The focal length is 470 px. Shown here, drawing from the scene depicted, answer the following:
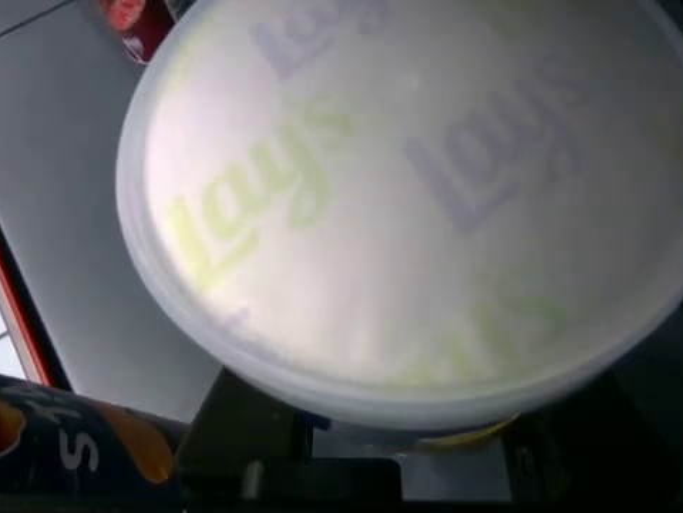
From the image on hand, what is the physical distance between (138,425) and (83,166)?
0.782 feet

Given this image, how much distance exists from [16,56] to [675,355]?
533 millimetres

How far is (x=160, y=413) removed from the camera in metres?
0.238

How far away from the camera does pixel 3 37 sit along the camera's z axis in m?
0.435

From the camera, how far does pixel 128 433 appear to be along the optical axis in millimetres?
154

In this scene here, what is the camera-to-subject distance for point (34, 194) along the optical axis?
0.329m

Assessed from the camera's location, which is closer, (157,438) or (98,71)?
(157,438)

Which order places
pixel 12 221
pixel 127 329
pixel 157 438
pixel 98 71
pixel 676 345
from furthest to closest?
pixel 98 71, pixel 12 221, pixel 127 329, pixel 676 345, pixel 157 438

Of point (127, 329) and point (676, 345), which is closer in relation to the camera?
point (676, 345)

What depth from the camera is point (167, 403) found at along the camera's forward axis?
9.46 inches

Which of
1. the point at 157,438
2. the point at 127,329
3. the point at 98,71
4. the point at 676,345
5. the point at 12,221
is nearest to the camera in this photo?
the point at 157,438

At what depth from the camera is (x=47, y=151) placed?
0.349 m

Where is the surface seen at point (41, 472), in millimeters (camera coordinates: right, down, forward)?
(-70, 51, 112)

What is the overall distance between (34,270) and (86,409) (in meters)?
0.195

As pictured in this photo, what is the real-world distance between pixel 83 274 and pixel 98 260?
1.2cm

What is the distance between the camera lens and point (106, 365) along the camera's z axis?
256mm

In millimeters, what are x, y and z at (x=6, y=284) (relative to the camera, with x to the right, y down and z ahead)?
(-208, 17, 297)

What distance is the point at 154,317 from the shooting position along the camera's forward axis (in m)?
0.267

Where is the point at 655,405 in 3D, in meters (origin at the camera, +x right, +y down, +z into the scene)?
(0.142, 0.067, 0.205)

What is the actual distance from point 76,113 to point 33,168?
0.183 feet

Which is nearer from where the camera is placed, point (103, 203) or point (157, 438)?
point (157, 438)

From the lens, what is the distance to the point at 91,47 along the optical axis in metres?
0.409

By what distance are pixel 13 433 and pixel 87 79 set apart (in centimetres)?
35.9
